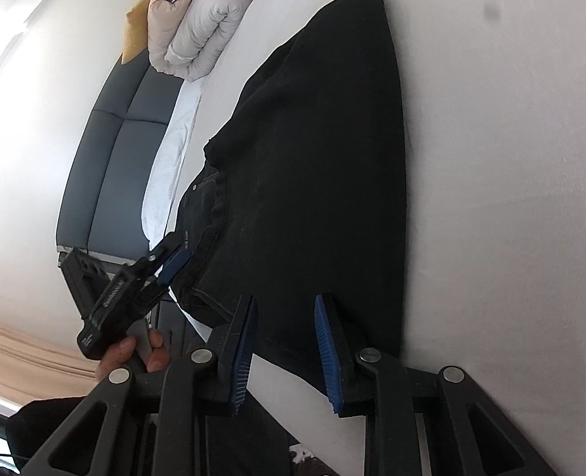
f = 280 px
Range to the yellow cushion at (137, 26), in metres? 0.785 m
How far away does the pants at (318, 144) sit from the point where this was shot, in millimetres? 142 mm
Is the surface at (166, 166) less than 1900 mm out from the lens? yes
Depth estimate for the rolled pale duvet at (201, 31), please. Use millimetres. 816 mm
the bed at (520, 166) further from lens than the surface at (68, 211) no
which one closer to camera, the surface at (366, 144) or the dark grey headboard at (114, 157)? the surface at (366, 144)
